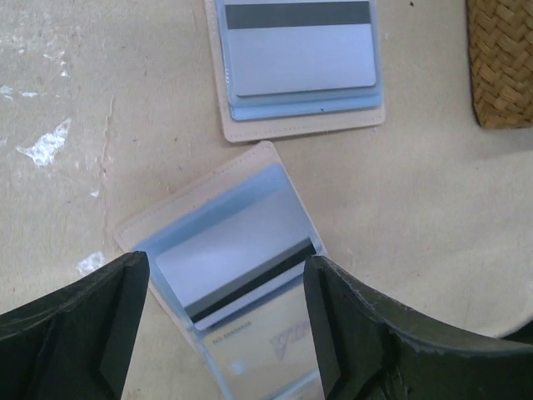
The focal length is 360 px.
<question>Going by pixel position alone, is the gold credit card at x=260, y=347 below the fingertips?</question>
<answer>yes</answer>
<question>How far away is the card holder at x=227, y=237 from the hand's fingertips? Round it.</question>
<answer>~6cm</answer>
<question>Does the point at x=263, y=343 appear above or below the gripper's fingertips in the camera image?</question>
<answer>below</answer>
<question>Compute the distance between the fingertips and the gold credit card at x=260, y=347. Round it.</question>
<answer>~10cm</answer>
